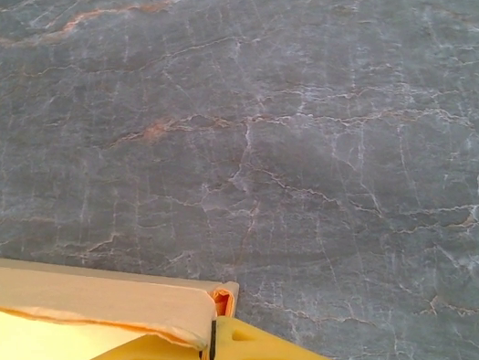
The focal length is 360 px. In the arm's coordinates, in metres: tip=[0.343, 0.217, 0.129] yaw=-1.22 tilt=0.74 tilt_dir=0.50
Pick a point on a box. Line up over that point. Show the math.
Box: pixel (60, 299)
Spot straight below the gripper: (238, 316)
Gap right in the picture ≈ -0.040 m
Gap up in the picture ≈ 0.009 m
Picture right, in the arm's axes = (cos(yaw), sin(yaw)) = (cos(-1.22), sin(-1.22)) = (0.344, -0.939)
Picture up, in the arm's axes = (-sin(yaw), cos(yaw)) = (0.939, 0.344)
Move = gap right × picture right + gap up × picture up = -0.040 × (0.344, -0.939) + 0.009 × (0.939, 0.344) = (-0.005, 0.041) m
Target = tip + move = (0.343, 0.217) + (-0.005, 0.041) = (0.338, 0.258) m
Length of the move = √((-0.005)² + 0.041²) = 0.041 m
Lined up already (within 0.02 m)? 0.041 ≥ 0.02, so no
